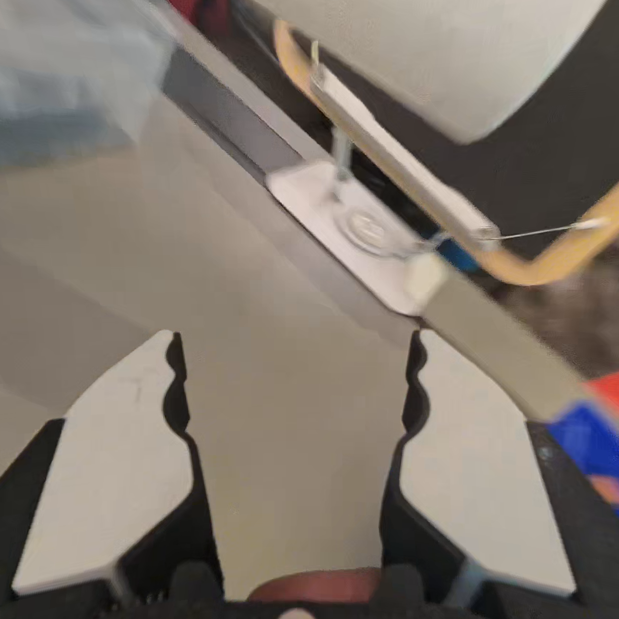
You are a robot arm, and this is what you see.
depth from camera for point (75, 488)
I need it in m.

0.067 m from the camera.

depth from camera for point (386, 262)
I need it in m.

0.501 m from the camera.

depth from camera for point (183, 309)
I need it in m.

0.313 m from the camera.

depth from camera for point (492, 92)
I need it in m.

0.145 m from the camera.

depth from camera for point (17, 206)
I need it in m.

0.299 m from the camera.

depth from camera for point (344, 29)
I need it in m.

0.149 m from the camera.

